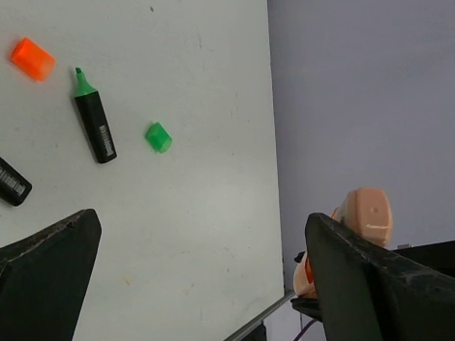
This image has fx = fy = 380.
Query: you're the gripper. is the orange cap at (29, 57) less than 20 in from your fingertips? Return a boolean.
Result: true
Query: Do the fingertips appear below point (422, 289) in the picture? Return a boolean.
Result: false
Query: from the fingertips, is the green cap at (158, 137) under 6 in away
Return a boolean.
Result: false
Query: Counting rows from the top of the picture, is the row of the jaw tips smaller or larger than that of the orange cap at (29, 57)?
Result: larger
